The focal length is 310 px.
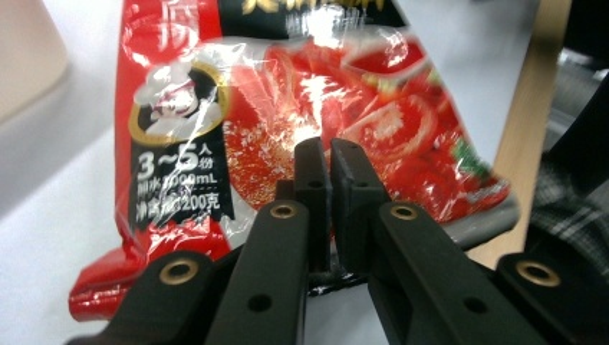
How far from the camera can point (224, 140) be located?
0.10 metres

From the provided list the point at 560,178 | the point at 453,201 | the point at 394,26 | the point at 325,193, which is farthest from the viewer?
the point at 560,178

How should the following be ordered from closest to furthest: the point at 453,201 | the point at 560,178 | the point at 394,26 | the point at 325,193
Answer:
the point at 325,193
the point at 453,201
the point at 394,26
the point at 560,178

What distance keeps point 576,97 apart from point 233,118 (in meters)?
1.50

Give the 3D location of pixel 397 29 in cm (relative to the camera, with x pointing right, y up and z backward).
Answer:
(4.5, 7.0, -15.2)

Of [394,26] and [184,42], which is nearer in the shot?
[184,42]

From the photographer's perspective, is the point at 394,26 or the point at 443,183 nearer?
the point at 443,183

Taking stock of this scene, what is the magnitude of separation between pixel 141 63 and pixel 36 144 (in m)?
0.07

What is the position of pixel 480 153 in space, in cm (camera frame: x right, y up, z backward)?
(9.6, 1.1, -17.0)

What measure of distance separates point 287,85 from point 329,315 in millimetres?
88

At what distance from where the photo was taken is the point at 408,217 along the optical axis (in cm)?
7.1

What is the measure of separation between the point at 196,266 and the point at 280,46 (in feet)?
0.34

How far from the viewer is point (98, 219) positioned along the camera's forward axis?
123 mm

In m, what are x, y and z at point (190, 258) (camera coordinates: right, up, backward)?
(-0.023, -0.017, -0.062)

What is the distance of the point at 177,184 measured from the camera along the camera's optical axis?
0.300 feet

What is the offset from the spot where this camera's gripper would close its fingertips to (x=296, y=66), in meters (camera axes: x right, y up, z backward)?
(-0.013, 0.044, -0.013)

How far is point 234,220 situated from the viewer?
0.09m

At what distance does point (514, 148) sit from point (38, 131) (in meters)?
0.25

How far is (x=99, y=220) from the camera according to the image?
0.404ft

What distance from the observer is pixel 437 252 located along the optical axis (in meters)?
0.06

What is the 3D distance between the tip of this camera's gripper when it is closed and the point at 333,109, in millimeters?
26

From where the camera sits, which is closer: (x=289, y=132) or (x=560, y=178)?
(x=289, y=132)

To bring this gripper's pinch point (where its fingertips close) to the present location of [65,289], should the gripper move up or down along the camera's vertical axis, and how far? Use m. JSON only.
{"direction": "down", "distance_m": 0.039}

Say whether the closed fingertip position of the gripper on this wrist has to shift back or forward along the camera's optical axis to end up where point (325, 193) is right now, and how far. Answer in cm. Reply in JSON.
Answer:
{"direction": "back", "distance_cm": 3.3}

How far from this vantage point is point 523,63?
229 mm

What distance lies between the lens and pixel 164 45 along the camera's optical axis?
0.12m

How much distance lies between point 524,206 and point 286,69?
150 millimetres
